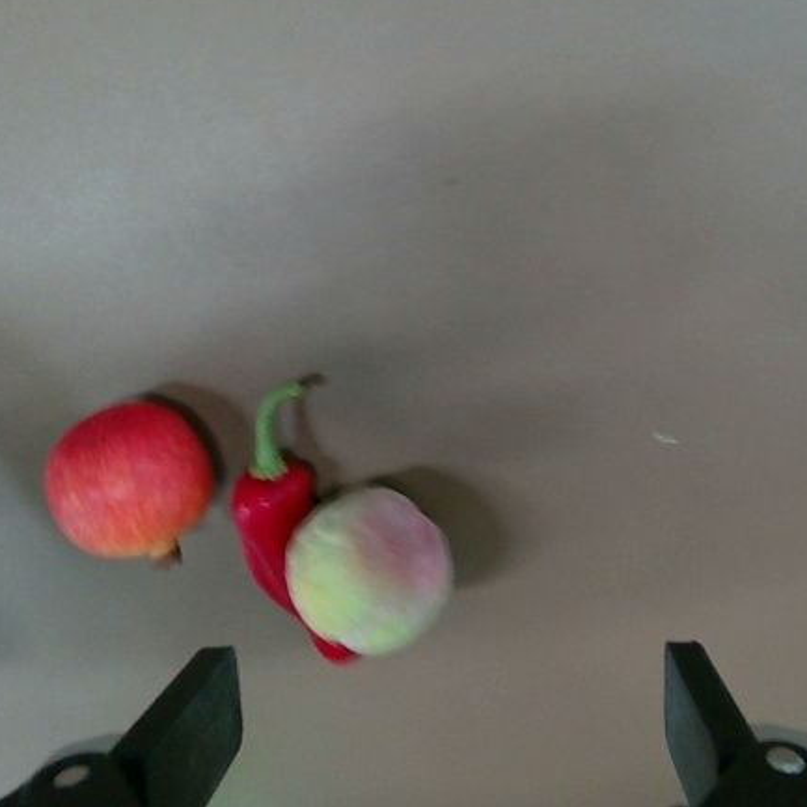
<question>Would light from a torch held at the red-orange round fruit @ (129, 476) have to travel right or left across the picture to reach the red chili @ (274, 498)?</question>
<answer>right</answer>
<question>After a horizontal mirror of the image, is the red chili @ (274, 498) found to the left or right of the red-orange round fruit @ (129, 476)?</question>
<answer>left</answer>
